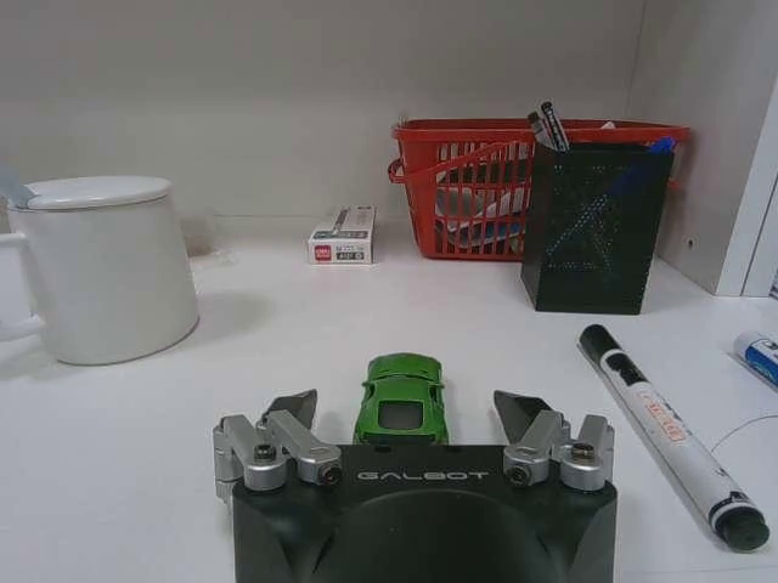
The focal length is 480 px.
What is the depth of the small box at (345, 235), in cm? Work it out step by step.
Actual size ≈ 5.7 cm
Edge pixels: (310, 235), (372, 235)
Size in the image = 372 - 310 = 62 px
Depth = focal length × actual size / size in the image = 480 × 5.7 / 62 = 44.1 cm
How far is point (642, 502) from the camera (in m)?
0.177
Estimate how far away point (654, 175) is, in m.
0.291
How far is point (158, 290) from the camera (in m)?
0.279
